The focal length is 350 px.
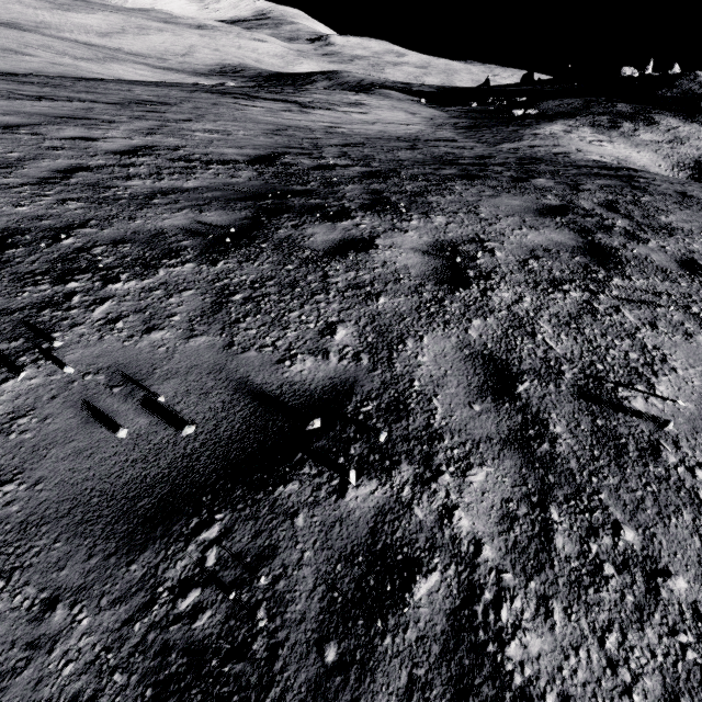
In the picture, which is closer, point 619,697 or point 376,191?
point 619,697

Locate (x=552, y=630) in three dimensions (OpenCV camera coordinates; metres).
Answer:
(0.69, 0.96, 1.21)

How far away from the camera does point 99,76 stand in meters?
42.9

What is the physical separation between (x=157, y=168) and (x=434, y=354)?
5.35 metres

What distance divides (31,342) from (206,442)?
1.37 metres

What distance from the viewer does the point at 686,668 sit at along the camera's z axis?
116cm

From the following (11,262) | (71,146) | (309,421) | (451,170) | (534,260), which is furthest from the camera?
(451,170)

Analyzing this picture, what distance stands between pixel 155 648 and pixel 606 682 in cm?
141

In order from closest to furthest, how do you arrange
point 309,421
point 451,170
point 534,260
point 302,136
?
point 309,421, point 534,260, point 451,170, point 302,136

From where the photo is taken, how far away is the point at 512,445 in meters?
1.79

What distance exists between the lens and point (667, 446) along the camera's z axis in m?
1.90

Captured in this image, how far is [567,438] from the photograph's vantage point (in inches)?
73.3

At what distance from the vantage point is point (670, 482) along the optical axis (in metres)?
1.73

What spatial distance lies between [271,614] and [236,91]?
20.1m

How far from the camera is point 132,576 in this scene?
121 centimetres

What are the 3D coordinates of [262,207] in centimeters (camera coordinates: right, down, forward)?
(-106, -172, 421)

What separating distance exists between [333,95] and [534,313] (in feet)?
85.5

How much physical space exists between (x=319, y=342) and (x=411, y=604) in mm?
1473

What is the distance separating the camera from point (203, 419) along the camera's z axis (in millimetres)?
1735

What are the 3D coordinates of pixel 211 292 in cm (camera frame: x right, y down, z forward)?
(-105, -44, 264)

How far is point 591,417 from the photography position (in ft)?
6.57

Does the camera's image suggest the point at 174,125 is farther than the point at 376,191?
Yes
